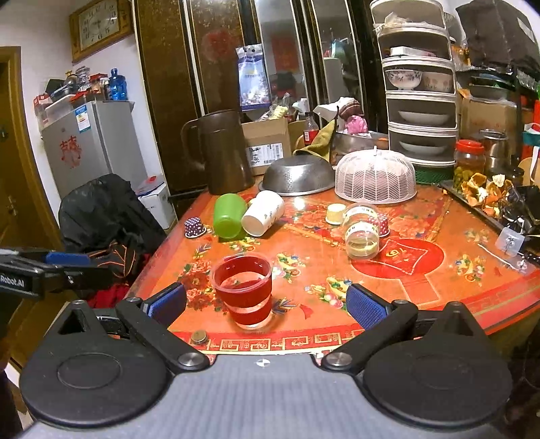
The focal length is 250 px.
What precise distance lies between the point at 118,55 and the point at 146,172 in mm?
1047

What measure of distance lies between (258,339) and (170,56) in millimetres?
1408

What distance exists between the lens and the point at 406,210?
0.498 m

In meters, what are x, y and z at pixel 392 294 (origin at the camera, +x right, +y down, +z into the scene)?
(0.170, 0.093, 0.301)

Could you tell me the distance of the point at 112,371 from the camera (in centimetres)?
4.4

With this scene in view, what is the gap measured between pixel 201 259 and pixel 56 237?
149.2 cm

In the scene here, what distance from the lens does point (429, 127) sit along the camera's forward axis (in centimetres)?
52.6

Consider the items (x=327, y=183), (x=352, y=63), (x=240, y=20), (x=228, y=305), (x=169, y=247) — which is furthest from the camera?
(x=352, y=63)

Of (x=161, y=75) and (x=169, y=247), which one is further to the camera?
(x=161, y=75)

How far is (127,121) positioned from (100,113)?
15.76 inches

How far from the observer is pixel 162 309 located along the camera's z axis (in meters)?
0.098

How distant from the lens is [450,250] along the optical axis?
345 mm

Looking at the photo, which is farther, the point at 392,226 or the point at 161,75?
the point at 161,75

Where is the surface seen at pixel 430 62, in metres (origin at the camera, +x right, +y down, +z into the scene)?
(0.420, -0.418, 0.439)

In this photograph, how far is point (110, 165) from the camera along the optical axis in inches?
50.88

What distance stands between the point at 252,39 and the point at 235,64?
0.174m

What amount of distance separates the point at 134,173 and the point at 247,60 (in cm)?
111.4

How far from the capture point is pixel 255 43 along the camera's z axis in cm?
106.4

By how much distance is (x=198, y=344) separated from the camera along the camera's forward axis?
0.282 metres

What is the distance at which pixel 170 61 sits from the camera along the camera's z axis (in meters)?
1.079

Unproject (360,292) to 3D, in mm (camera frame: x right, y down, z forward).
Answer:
(45, 32, 111)

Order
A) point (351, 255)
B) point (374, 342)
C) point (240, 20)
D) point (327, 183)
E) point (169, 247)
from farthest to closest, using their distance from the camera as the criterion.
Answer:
point (240, 20), point (327, 183), point (169, 247), point (351, 255), point (374, 342)

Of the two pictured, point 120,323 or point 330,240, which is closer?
point 120,323
